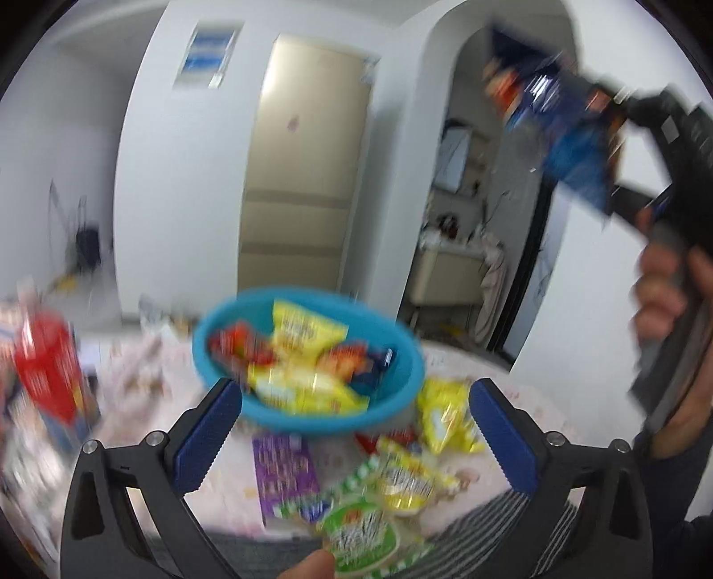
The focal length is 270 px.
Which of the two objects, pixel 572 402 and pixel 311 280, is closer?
pixel 572 402

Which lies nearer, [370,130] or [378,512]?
[378,512]

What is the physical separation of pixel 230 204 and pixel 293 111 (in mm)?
788

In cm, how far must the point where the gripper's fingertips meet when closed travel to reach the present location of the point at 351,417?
16.8

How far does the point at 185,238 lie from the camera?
1.506 meters

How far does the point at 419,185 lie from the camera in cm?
148.0

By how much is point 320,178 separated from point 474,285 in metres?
1.417

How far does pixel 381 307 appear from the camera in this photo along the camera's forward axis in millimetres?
1755

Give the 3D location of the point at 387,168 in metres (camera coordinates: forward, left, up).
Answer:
(1.481, -0.183, 0.781)

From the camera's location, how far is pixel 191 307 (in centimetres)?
170.8

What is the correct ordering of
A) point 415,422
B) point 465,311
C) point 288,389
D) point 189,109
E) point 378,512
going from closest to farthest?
point 378,512
point 288,389
point 415,422
point 189,109
point 465,311

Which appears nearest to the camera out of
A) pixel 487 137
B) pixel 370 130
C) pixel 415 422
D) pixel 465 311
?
pixel 415 422

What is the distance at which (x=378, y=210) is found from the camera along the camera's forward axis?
158.9 cm

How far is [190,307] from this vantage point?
1.703 metres

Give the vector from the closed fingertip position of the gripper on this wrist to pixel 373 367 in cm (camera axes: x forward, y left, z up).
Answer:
(26.3, -2.5, -6.3)

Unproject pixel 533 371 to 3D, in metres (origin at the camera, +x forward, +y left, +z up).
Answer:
(0.682, -0.534, -0.213)

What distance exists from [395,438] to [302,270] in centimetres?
113.5

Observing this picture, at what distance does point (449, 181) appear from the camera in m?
2.081

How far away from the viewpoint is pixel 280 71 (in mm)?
882

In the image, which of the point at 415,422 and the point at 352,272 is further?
the point at 352,272

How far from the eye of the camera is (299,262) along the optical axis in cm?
134.6

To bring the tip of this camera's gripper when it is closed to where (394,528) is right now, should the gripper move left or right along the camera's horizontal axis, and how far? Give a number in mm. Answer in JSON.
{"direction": "right", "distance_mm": 33}

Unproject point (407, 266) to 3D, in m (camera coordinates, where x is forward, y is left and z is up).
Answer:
(1.685, -0.316, 0.216)

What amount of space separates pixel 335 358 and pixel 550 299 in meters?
0.642

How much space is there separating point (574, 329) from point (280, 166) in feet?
4.210

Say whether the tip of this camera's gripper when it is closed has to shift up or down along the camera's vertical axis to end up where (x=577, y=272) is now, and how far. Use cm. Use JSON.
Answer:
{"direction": "up", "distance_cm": 11.0}

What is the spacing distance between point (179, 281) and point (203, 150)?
35.15 inches
